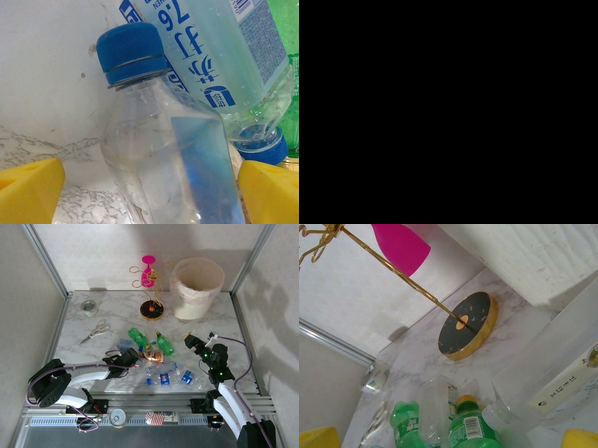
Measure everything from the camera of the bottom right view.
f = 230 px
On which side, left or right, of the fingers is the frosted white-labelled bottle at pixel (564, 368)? Right
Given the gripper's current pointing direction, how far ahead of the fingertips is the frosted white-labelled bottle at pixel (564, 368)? 11 cm
